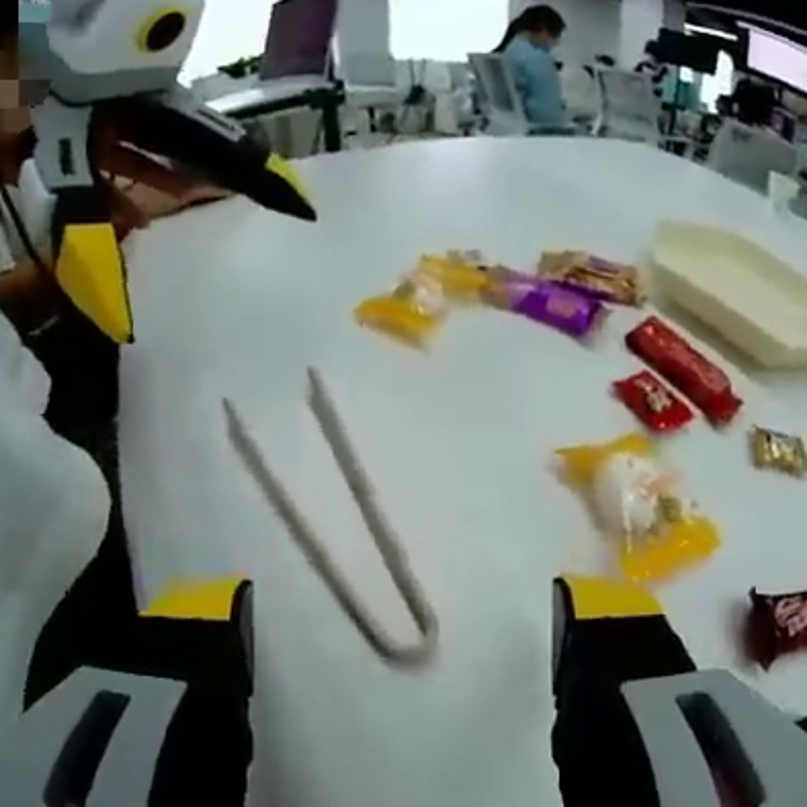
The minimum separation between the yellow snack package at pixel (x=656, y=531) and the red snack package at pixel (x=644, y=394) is 1.5 centimeters.
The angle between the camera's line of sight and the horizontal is 45 deg.
